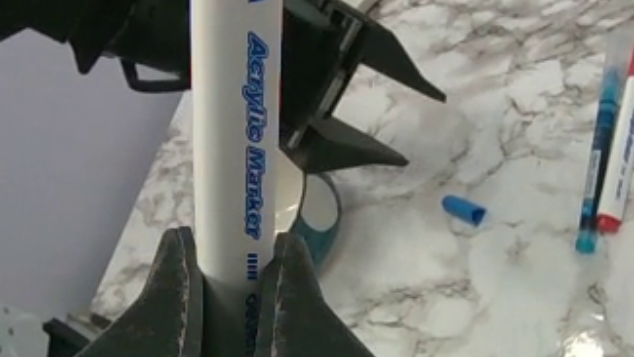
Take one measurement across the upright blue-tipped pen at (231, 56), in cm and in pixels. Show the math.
Real span ≈ 1.2 cm
Endpoints: (192, 56), (279, 56)
Span in pixels = 279 - 192 = 87 px
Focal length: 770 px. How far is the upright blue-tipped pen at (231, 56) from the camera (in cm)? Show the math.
Distance = focal length * real span / span in pixels = 770 * 1.2 / 87 = 10.6 cm
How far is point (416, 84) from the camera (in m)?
0.455
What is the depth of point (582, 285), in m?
0.415
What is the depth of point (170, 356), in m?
0.088
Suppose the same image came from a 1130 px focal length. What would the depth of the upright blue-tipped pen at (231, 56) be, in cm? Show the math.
Distance = focal length * real span / span in pixels = 1130 * 1.2 / 87 = 15.6 cm
